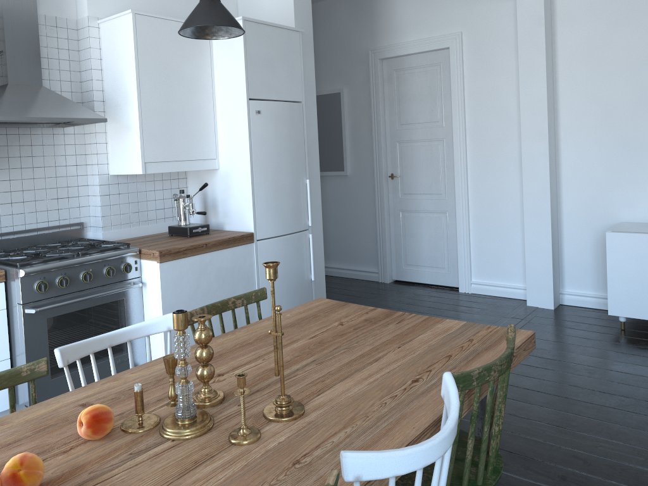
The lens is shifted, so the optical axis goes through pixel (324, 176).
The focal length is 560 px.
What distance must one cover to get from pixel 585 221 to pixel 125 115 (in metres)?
3.71

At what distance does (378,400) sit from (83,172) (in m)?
2.95

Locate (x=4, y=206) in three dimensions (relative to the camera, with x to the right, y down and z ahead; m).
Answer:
(-1.95, 0.18, 3.41)

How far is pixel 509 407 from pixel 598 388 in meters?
0.60

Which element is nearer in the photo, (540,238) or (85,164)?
(85,164)

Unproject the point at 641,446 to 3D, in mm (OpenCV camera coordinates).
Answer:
(1449, 1232, 2544)

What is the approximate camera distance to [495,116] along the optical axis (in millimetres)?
5080

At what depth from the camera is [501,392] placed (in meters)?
1.59

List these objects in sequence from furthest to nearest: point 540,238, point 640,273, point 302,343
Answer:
point 540,238 → point 640,273 → point 302,343

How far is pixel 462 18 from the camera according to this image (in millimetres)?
5215

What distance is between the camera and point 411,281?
19.7ft

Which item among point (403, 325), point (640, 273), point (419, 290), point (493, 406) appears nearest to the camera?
point (493, 406)

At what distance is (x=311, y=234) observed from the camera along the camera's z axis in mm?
4324

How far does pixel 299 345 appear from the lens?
6.69 feet

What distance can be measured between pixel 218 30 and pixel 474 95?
272 centimetres

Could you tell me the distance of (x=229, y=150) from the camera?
400 cm

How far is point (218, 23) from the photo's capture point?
3080mm

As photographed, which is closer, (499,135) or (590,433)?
(590,433)

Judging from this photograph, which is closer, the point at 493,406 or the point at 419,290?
the point at 493,406

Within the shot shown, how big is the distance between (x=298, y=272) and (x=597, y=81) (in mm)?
2865

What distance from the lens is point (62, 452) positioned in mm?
1360

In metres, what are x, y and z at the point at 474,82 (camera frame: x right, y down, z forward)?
(1.40, -0.87, 5.18)

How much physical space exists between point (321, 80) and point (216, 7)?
3204 millimetres
